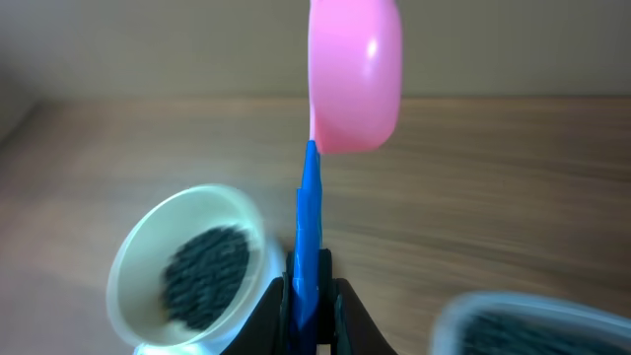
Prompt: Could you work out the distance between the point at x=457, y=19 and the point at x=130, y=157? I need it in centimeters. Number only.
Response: 58

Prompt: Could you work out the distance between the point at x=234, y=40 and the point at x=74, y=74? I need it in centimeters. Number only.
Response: 45

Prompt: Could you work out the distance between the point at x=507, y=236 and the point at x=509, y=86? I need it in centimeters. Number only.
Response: 21

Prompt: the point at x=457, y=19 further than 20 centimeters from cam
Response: Yes.

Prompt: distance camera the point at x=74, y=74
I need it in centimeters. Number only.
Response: 70

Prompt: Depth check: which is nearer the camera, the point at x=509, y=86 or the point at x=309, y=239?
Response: point at x=309, y=239

